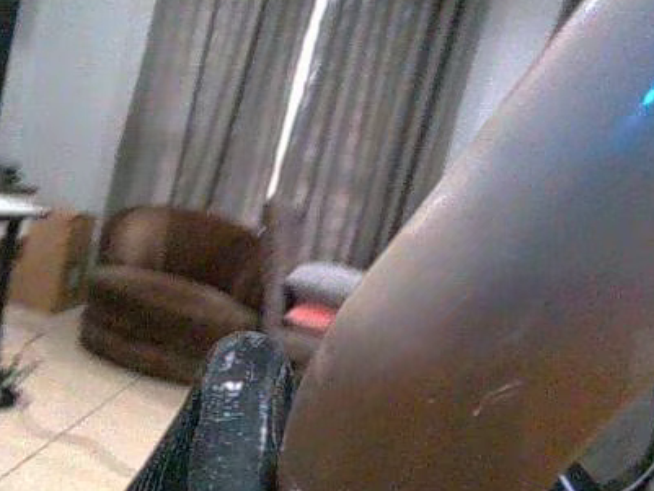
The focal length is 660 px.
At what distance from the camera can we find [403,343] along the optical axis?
0.182ft

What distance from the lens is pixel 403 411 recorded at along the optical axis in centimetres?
5.4

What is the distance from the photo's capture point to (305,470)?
0.059 metres

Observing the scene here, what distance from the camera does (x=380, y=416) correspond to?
0.179ft

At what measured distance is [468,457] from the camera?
0.178ft

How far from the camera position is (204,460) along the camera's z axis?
0.062 metres

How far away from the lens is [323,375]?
5.9 cm
